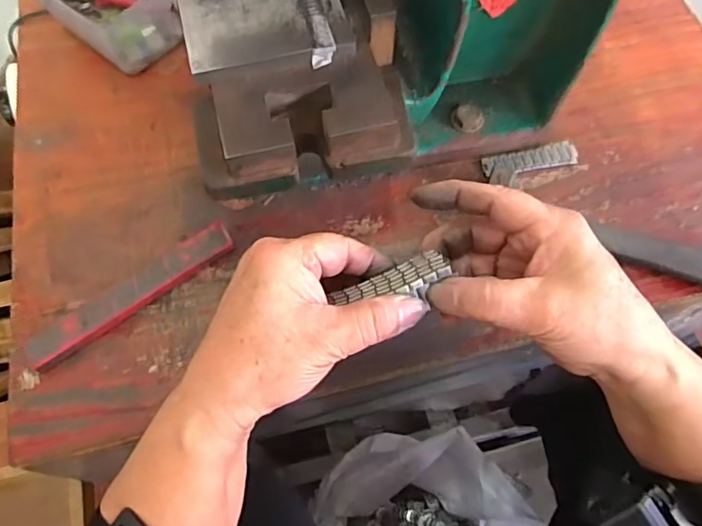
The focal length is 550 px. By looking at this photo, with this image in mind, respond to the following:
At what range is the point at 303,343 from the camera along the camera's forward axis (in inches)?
9.41

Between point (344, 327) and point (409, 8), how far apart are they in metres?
0.239

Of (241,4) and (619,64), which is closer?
(241,4)

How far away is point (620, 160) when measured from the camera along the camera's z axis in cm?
43.1

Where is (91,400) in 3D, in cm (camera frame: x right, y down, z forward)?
(-16.8, 8.9, 35.7)

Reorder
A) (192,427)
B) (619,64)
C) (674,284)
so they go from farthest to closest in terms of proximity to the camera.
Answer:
(619,64)
(674,284)
(192,427)

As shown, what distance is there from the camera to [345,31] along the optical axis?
33.7 centimetres

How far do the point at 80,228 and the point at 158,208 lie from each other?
2.30 inches

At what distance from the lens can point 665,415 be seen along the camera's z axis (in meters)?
0.262

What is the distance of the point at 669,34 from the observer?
48.7 cm

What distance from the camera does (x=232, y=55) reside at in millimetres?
331

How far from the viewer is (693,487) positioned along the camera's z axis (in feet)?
0.893

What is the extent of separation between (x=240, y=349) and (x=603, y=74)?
0.408 meters

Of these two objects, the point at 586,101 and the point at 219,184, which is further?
the point at 586,101

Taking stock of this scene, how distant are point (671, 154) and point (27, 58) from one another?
551 mm

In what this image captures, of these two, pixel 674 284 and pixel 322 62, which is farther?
pixel 674 284

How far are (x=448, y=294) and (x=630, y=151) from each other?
26.2cm

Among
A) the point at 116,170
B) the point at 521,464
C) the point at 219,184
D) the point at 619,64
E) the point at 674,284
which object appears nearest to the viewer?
the point at 219,184

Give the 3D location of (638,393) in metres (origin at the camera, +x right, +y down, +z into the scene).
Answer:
(0.137, 0.062, 0.262)

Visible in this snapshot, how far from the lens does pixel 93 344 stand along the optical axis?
0.372 metres

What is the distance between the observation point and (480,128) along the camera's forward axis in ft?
1.382

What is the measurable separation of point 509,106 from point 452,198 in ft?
0.640

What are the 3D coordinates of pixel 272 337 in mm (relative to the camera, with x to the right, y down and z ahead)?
(-34, 32, 236)
